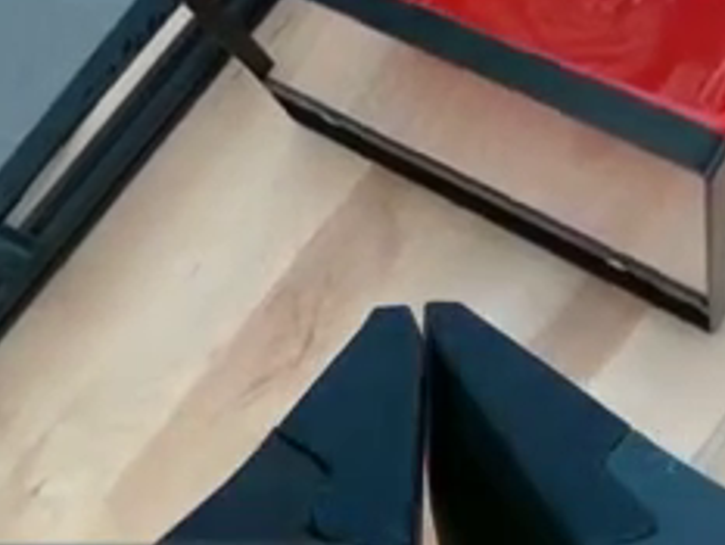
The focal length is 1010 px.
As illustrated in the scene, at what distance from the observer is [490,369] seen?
0.09 metres

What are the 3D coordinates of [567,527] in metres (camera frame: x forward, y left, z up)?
(0.063, -0.012, -0.015)

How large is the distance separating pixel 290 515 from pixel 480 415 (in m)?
0.02

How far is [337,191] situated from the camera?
17.64 inches

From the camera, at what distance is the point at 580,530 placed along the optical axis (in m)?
0.06

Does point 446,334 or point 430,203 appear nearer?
point 446,334

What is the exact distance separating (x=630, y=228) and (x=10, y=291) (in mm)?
278

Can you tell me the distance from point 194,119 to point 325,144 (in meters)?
0.07

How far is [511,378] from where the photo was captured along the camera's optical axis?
8.7cm

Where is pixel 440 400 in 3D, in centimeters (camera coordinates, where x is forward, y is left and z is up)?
(8.9, -0.7, -1.1)

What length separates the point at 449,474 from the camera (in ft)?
0.29

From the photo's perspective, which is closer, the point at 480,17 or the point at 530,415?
the point at 530,415

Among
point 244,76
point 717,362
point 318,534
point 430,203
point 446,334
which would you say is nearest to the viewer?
point 318,534

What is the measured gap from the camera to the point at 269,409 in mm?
430

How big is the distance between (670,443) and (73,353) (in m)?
0.26

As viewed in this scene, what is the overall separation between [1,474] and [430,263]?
0.708 feet

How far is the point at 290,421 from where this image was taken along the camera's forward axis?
3.06 inches

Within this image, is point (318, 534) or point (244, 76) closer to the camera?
point (318, 534)

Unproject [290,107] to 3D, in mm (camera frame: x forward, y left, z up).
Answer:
(448, 33, 74)

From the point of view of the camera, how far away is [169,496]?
43.2 cm

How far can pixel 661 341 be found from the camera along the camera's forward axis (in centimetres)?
39.2

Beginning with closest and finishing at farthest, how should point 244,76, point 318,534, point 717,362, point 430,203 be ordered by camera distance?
point 318,534 < point 717,362 < point 430,203 < point 244,76

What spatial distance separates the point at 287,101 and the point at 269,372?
0.12m
